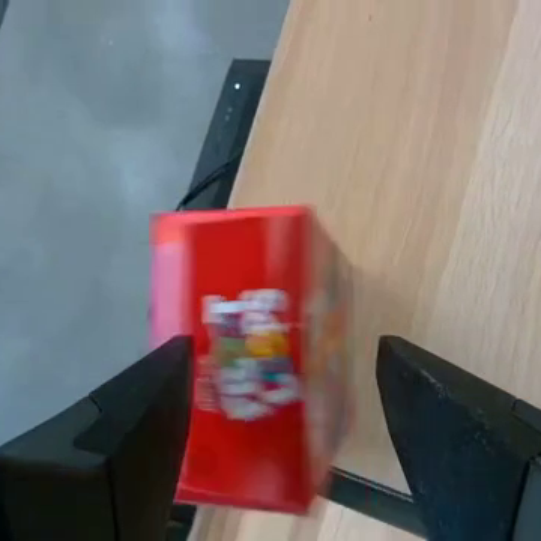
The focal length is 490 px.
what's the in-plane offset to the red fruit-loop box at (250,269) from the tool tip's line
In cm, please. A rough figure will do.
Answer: Left 1 cm and up 2 cm
